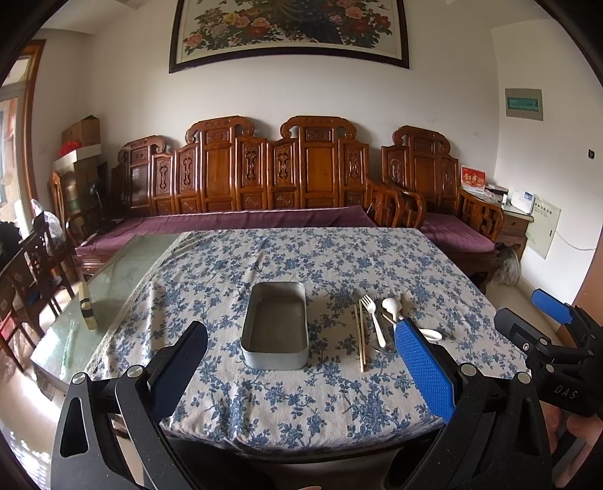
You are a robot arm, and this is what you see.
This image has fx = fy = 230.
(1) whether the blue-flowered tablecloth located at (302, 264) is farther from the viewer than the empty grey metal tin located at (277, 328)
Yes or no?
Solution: Yes.
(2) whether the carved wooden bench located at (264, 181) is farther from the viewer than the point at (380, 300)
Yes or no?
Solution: Yes.
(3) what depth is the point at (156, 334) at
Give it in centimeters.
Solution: About 43.6 cm from the camera.
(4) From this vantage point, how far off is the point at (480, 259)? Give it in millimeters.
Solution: Close to 1104 mm.
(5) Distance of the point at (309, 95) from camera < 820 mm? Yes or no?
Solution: No.
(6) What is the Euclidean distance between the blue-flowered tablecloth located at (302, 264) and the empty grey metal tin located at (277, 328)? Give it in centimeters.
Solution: Straight line: 27.3 cm.
